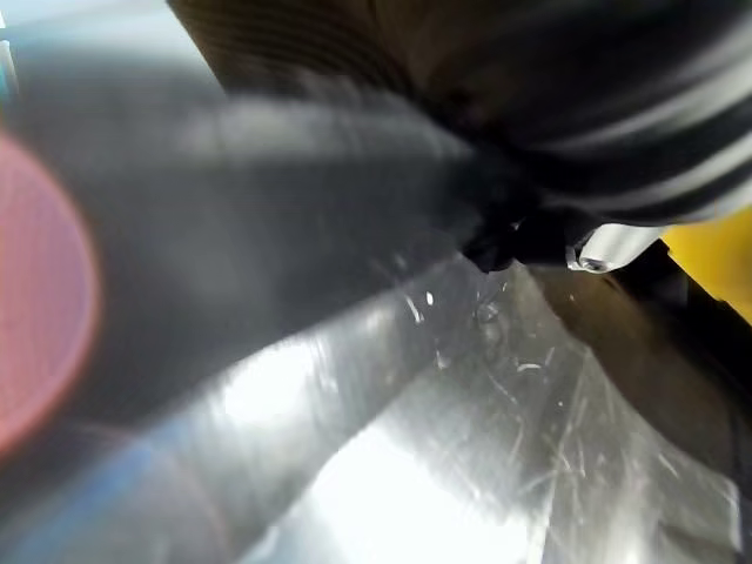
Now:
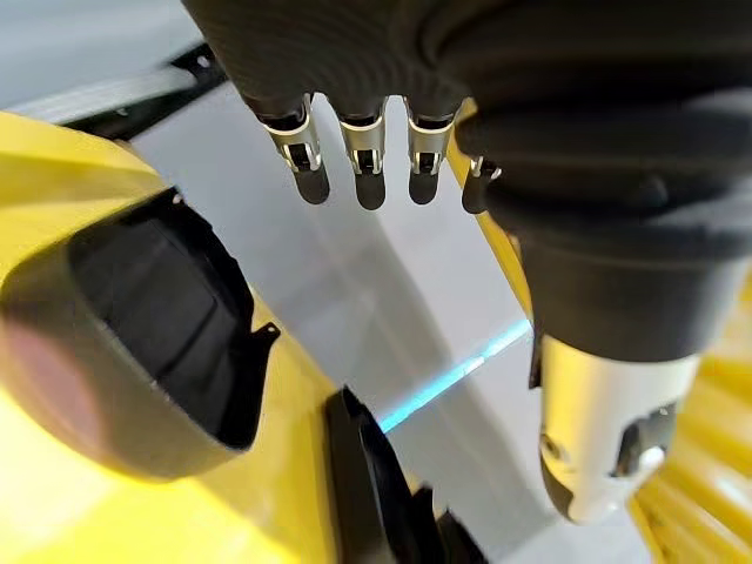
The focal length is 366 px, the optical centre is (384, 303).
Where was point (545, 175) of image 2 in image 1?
on the gripper
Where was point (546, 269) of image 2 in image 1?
on the gripper
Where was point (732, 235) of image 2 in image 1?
moved
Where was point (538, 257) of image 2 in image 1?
on the gripper
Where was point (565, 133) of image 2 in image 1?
on the gripper
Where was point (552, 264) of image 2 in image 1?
on the gripper
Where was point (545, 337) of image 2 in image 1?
on the gripper
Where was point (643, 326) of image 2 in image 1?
on the gripper
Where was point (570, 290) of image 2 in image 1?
on the gripper
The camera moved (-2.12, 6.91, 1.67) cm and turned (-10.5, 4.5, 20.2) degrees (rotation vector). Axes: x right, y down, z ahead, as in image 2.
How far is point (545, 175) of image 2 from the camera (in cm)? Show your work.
Same point in image 1: it moves with the camera, so can't triangulate
Estimated depth ≈ 6.0 cm
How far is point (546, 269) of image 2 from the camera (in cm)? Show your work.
Same point in image 1: it moves with the camera, so can't triangulate
Estimated depth ≈ 6.7 cm
